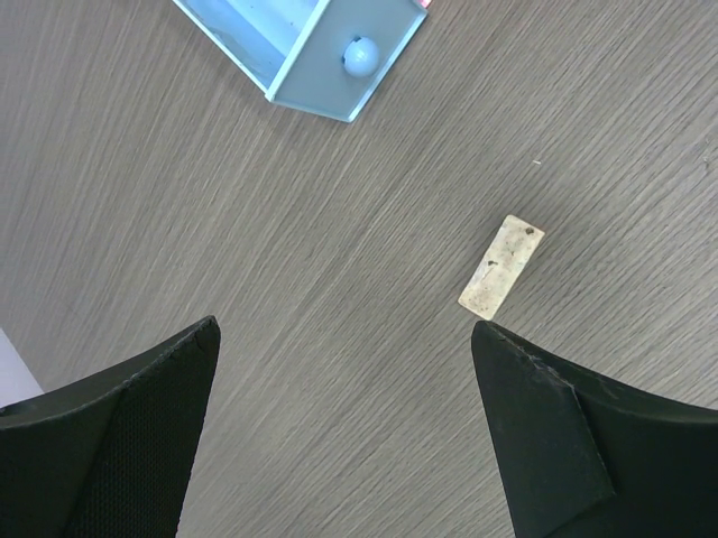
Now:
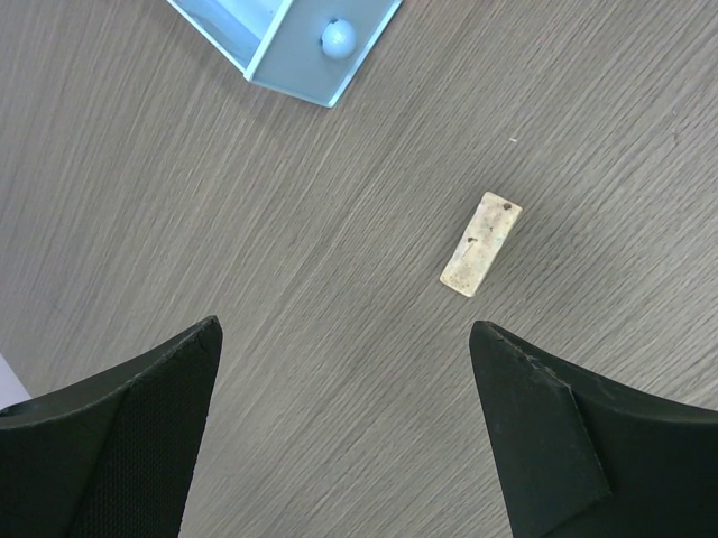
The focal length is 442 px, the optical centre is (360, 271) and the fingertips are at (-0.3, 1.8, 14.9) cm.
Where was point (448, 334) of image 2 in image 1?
[464, 355]
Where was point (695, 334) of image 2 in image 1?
out of view
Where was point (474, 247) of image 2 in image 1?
[494, 270]
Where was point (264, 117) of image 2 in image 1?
[282, 128]
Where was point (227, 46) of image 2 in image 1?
[247, 63]
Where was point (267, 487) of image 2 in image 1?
[279, 496]
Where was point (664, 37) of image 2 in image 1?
[699, 62]
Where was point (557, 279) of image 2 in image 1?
[578, 305]
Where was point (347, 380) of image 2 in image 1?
[361, 396]
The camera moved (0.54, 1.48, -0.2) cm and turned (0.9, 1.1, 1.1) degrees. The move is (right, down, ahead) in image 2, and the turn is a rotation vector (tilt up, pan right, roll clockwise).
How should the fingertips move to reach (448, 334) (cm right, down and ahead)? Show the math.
Same point in image 1: (464, 355)
Lens distortion: small
Corrected for the turn = (464, 355) rotated by (-0.9, -1.1, -1.1) degrees = (457, 360)
Shift in y = 360 − 334 = 26 px
Pixels from centre = 360 − 271 = 89 px
Depth = (focal length × move down − pixels from centre × move ahead) / shift = (442 × 1.48 − 89 × (-0.2)) / 26 = (654.16 − (-17.8)) / 26 = 671.96 / 26 = 25.8 cm
Right of the camera = (x − centre x) × depth / focal length = (448 − 360) × 25.8 / 442 = 5.1 cm
Down from the camera = (y − centre y) × depth / focal length = (334 − 271) × 25.8 / 442 = 3.7 cm
From the fingertips = (right, down, depth) − fingertips = (5.1, 3.7, 25.8) − (-0.3, 1.8, 14.9) = (5.4, 1.9, 10.9) cm
Would closing now pinch that exact spot? no
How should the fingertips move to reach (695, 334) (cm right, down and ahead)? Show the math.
Same point in image 1: out of view, so can't triangulate
Depth by eye ≈ 20.2 cm
Right of the camera ≈ 15.5 cm
Down from the camera ≈ 2.9 cm
From the fingertips = (right, down, depth) − fingertips = (15.5, 2.9, 20.2) − (-0.3, 1.8, 14.9) = (15.8, 1.1, 5.3) cm
Would closing now pinch that exact spot? no
